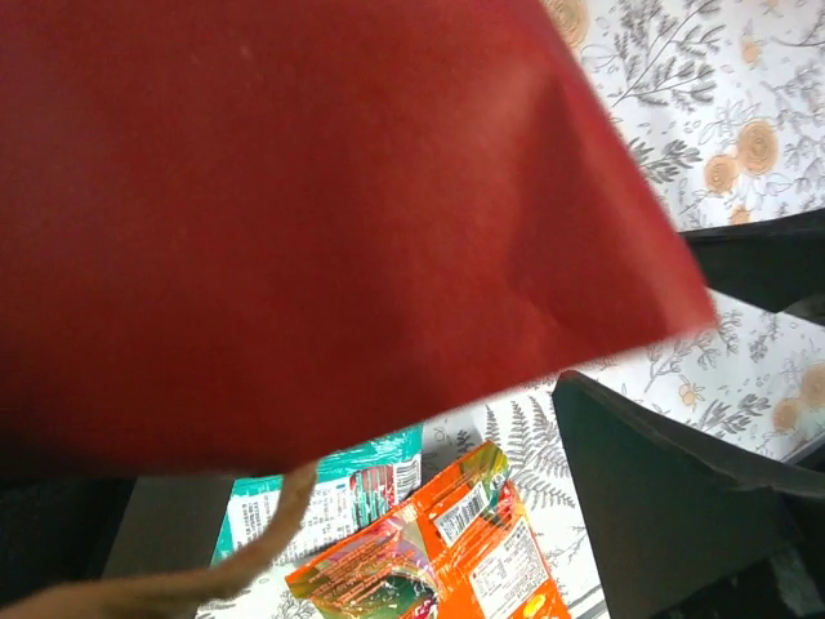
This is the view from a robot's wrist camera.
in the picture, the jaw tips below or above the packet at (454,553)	above
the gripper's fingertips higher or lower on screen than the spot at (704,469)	higher
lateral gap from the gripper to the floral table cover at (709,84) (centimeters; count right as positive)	21
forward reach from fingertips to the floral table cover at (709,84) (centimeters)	26
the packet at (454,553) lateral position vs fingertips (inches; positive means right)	1
